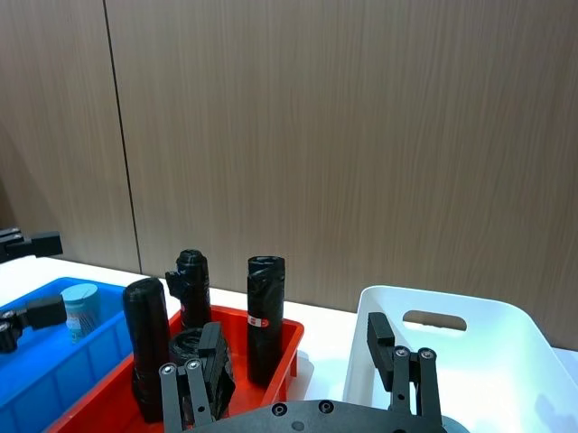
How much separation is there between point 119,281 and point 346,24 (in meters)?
0.622

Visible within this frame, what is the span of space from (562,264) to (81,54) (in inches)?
33.05

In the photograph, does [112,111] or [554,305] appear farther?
[112,111]

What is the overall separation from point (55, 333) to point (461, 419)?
0.583 metres

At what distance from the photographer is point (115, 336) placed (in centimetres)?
47.8

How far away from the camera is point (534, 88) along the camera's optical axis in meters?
0.437

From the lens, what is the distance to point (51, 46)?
0.640m

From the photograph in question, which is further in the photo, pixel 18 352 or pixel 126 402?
pixel 18 352

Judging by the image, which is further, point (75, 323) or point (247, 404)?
point (75, 323)

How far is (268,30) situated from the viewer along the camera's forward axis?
521 mm

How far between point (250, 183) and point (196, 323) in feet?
0.817

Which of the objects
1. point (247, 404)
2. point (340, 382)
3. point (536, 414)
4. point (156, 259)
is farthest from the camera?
point (156, 259)

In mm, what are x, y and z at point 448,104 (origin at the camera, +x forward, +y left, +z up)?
(475, -216, 152)

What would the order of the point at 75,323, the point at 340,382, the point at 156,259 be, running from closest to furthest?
the point at 340,382 < the point at 75,323 < the point at 156,259

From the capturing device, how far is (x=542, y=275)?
50.1 cm

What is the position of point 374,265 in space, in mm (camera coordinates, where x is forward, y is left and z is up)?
(580, -142, -79)

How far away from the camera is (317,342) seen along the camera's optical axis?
545 millimetres

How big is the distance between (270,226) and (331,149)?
172 millimetres

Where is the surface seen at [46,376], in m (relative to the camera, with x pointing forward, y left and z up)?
(0.378, 0.258, -0.171)

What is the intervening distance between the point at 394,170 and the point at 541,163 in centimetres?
18.5

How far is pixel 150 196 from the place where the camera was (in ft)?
2.223

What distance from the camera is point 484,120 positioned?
1.530 ft

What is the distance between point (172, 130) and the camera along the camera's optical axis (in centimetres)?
62.2
